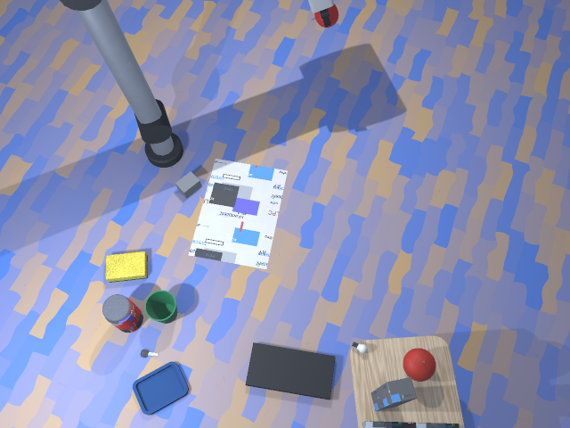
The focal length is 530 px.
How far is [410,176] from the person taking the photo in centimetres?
149.6

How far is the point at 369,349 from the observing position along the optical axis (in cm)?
116.6

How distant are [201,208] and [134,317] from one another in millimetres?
351

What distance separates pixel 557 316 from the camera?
133.3 cm

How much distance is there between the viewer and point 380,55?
1.669 m

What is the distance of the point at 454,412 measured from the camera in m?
1.112

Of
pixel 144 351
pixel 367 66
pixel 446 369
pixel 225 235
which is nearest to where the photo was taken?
pixel 446 369

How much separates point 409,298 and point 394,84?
66.8cm

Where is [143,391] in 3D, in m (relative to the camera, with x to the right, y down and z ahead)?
(-0.334, 0.420, 1.259)

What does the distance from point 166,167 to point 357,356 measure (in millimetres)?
744

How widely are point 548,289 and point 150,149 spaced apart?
1124mm

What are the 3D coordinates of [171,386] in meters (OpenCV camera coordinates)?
(-0.270, 0.409, 1.263)

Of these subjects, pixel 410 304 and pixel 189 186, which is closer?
pixel 410 304

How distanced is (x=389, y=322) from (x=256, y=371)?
35.2 centimetres

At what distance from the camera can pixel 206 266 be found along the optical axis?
138.8 cm

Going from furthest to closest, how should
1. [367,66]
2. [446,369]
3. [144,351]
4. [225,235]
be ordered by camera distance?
[367,66] → [225,235] → [144,351] → [446,369]

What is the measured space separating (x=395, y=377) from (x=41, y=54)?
1.419 meters

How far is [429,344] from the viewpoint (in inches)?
46.03

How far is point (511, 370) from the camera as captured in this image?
4.201 feet

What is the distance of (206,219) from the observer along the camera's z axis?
56.76 inches

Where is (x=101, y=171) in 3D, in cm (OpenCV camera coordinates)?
(-52.0, -12.0, 150.3)

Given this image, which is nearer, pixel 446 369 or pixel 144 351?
pixel 446 369
